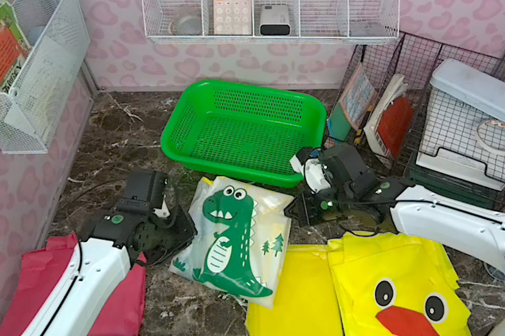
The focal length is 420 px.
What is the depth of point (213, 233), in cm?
82.3
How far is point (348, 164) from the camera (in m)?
0.68
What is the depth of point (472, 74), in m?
0.93
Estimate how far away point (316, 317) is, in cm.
81.4
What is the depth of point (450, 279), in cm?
86.5
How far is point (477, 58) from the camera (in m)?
0.97
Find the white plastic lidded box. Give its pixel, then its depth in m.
(471, 117), 0.887 m
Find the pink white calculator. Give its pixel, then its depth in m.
(233, 1), 0.954 m
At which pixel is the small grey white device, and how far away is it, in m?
(274, 21), 0.937 m
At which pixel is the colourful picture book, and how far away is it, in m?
(358, 98), 1.105 m
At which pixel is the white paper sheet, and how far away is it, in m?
(38, 100), 0.837 m
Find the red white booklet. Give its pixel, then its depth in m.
(387, 131), 1.033 m
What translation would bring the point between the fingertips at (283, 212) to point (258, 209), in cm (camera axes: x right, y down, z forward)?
-5.1, -0.8, -1.3
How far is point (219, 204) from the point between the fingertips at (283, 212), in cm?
13.2
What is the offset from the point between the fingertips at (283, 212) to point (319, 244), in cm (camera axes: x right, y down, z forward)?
8.1, 8.5, 6.7
